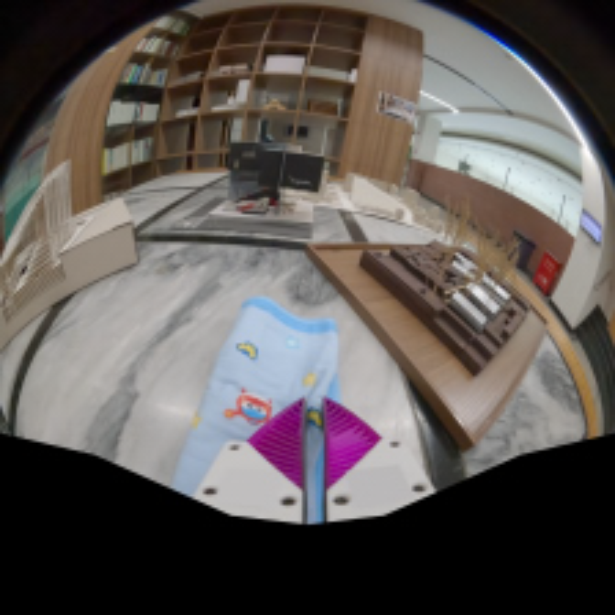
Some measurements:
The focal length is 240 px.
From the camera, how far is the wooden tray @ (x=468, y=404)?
8.8 in

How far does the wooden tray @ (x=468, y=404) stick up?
0.8 in

